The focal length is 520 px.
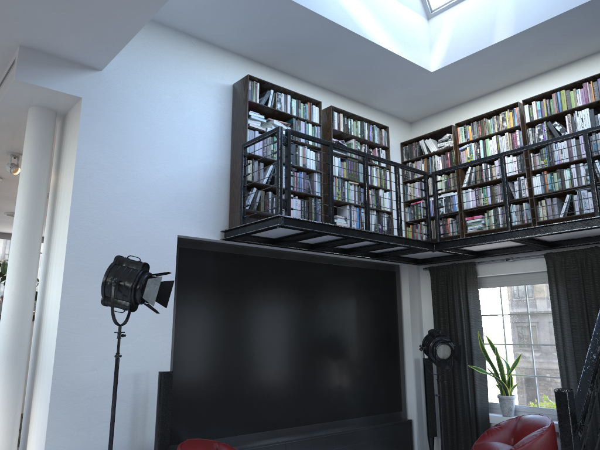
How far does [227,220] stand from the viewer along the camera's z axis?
526 centimetres

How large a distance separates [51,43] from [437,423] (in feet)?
19.7

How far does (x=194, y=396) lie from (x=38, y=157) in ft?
8.46

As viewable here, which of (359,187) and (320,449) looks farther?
(359,187)

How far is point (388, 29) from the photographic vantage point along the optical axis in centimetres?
574

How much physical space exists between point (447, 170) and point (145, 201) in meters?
3.32

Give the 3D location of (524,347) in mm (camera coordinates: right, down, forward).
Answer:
(2592, 1654, 6005)

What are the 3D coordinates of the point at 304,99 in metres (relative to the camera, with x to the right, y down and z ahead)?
(0.05, -1.20, 5.98)

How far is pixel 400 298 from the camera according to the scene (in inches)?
273

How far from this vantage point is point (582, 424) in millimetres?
1583

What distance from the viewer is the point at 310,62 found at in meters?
5.94

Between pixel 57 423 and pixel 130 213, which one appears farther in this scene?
pixel 130 213

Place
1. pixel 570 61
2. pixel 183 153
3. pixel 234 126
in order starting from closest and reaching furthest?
pixel 183 153 → pixel 234 126 → pixel 570 61

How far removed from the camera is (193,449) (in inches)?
155

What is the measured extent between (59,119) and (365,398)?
179 inches

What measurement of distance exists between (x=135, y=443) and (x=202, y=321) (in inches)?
46.5

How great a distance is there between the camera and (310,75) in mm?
6220

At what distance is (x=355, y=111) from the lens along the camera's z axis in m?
6.87

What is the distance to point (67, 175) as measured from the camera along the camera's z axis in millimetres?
4513

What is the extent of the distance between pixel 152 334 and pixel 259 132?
2257 mm

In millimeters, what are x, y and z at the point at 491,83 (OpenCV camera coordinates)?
(2379, -1496, 6436)

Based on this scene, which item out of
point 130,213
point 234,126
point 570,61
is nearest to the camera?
point 130,213

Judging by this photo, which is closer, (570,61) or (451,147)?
(570,61)
